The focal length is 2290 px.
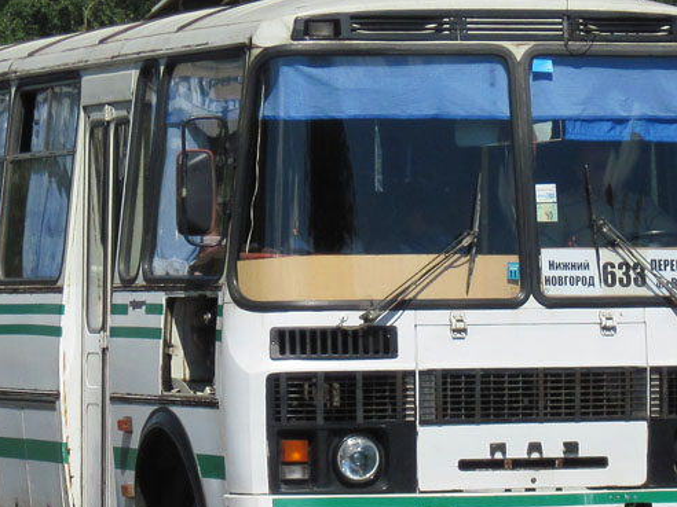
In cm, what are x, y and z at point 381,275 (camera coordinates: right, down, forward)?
(17, 9, 890)

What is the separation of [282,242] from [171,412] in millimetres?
985

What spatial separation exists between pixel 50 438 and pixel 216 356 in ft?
6.35

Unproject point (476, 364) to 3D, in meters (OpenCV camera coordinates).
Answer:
(0.54, 0.43, 8.88)

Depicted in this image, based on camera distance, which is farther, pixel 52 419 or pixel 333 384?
pixel 52 419

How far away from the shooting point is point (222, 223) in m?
9.09

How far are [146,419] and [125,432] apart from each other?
0.30 m

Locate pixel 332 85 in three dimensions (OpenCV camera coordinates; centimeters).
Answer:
(-2, -67, 910)

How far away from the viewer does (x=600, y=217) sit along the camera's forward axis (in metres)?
9.19

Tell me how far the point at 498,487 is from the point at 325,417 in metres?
0.73

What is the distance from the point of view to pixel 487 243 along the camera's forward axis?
9.04 meters

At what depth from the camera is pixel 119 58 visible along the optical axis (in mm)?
10443

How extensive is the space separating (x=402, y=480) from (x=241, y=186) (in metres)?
1.31

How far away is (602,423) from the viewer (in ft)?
29.5

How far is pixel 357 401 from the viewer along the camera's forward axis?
28.8ft

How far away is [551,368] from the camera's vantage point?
8.98 metres

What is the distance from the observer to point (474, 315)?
8.92 m

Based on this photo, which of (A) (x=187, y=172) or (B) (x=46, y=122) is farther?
(B) (x=46, y=122)

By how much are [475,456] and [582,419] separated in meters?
0.47

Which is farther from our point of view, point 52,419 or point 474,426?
point 52,419

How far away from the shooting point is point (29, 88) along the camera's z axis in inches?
451
